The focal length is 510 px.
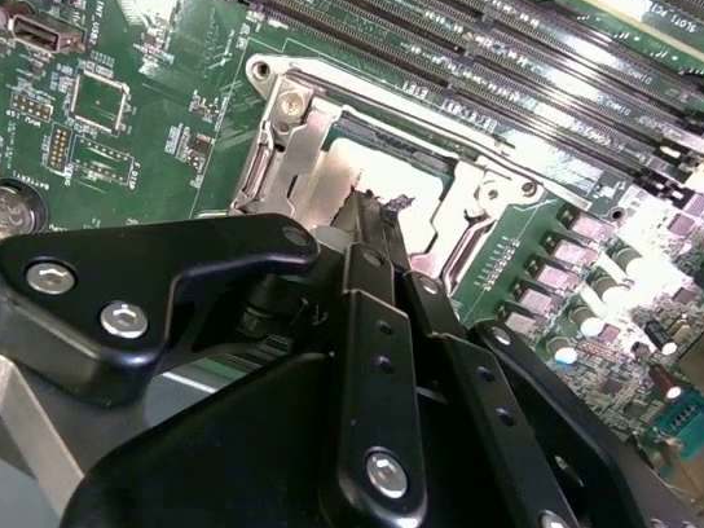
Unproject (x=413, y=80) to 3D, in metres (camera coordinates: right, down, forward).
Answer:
(0.018, -0.055, 0.154)

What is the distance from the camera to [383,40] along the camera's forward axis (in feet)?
0.489

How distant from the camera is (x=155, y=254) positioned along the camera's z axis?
86mm

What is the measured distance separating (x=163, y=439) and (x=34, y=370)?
0.075ft

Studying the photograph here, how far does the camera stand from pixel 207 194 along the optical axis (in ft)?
0.567

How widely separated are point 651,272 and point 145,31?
187mm

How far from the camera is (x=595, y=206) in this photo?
0.174 metres

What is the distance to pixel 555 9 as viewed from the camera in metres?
0.145

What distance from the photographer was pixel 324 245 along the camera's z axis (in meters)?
0.124

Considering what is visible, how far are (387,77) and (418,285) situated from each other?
0.225ft

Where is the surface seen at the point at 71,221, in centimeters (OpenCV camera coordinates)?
(-10.1, -1.5, 17.9)

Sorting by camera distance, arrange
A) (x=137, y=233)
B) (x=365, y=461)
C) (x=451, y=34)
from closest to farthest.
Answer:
1. (x=365, y=461)
2. (x=137, y=233)
3. (x=451, y=34)

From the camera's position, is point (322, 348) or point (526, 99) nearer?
point (322, 348)

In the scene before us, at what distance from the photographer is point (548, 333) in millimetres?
197

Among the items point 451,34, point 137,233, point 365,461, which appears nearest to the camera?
point 365,461

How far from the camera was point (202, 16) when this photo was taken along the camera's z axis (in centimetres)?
14.8

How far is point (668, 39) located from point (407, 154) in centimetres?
8.1

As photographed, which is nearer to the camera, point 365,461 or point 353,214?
point 365,461

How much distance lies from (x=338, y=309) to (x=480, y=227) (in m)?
0.088

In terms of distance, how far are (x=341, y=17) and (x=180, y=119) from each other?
0.060 m

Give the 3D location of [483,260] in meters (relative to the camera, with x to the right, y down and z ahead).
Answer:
(0.046, -0.001, 0.184)

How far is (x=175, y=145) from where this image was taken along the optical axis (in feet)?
0.542

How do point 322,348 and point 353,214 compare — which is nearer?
point 322,348
